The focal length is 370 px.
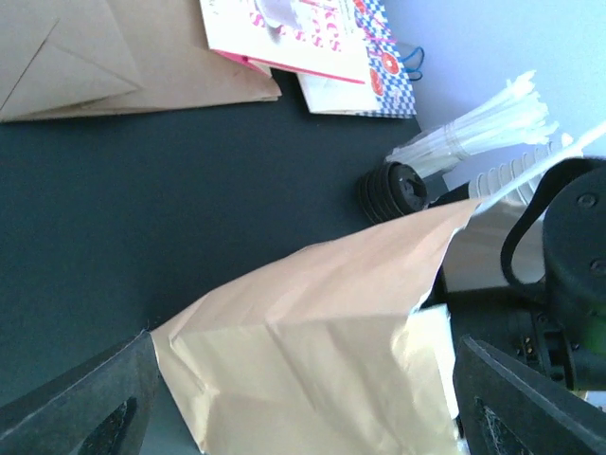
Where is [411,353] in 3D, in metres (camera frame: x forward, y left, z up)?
(0.135, -0.039, -0.045)

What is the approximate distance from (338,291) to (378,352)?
0.036 metres

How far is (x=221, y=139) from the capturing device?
42.1cm

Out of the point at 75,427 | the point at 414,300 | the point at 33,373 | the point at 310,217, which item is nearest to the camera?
the point at 75,427

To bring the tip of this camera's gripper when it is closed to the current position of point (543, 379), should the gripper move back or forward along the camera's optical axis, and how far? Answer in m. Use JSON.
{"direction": "back", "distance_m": 0.027}

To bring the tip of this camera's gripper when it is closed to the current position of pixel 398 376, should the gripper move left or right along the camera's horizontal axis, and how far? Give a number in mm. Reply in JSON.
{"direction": "right", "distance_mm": 34}

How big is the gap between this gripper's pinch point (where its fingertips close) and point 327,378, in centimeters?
7.9

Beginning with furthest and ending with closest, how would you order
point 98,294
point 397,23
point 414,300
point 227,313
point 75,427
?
point 397,23, point 98,294, point 227,313, point 414,300, point 75,427

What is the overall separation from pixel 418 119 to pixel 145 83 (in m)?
0.588

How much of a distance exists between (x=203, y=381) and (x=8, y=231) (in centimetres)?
18.3

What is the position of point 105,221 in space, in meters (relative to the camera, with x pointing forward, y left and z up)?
(0.318, 0.171, 0.008)

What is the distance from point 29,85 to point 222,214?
0.195m

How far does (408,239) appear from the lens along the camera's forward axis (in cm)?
16.9

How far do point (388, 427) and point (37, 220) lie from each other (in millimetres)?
293

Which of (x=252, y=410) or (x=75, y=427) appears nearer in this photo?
(x=75, y=427)

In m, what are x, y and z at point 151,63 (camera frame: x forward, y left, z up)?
(0.383, 0.158, 0.173)

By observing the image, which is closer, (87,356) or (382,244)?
(382,244)

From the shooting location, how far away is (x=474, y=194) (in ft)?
1.827

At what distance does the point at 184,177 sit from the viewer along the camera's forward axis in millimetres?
378

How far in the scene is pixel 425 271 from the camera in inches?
5.63

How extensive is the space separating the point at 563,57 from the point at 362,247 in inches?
25.04

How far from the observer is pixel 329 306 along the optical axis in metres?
0.164

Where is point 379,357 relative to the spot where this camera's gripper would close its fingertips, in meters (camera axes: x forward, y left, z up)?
(0.046, -0.028, -0.016)

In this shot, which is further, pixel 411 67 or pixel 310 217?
pixel 411 67

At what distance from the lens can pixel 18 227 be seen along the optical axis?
0.278 m

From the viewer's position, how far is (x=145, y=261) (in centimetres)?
32.9

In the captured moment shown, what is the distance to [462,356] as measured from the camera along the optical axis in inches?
3.55
